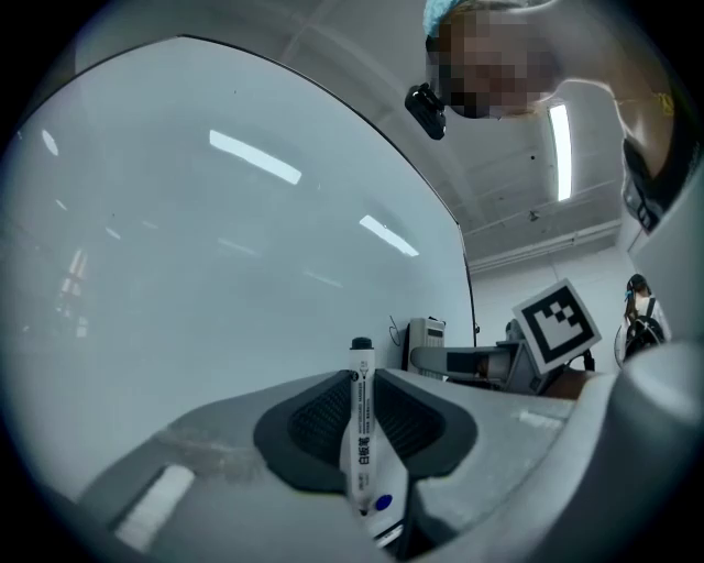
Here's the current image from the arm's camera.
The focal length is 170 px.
Input: please estimate depth for the white marker at pixel column 362, row 430
Output: 9.2 centimeters
Input: Give me the depth of the point at column 406, row 305.
Output: 26.3 centimeters
Input: Is the point at column 303, row 212 in excess of 8 centimeters from the lens? True or false?
Output: true
Input: Would the point at column 304, row 175 be more than 10 centimeters from the camera in this shot? True or false?
Output: true
